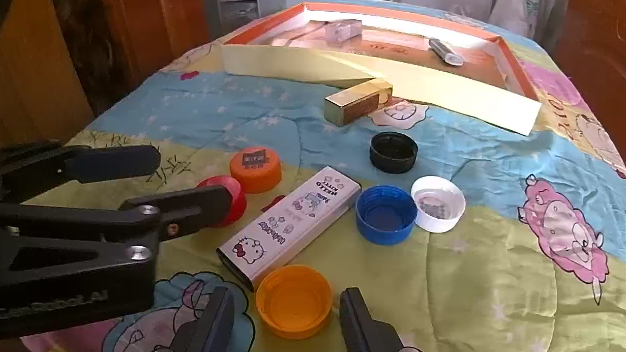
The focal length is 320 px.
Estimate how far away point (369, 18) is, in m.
0.38
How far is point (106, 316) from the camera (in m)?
0.07
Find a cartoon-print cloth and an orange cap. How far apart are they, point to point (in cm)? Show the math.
Cartoon-print cloth: at (547, 282), depth ≈ 12.2 cm
Orange cap: at (257, 165), depth ≈ 17.7 cm
Difference in the image plane ≈ 16.8 cm
Depth difference = 17.7 - 12.2 = 5.5 cm
Distance = √(difference in the image plane² + depth difference²) = √(16.8² + 5.5²) = 17.7 cm
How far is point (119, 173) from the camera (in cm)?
16.3
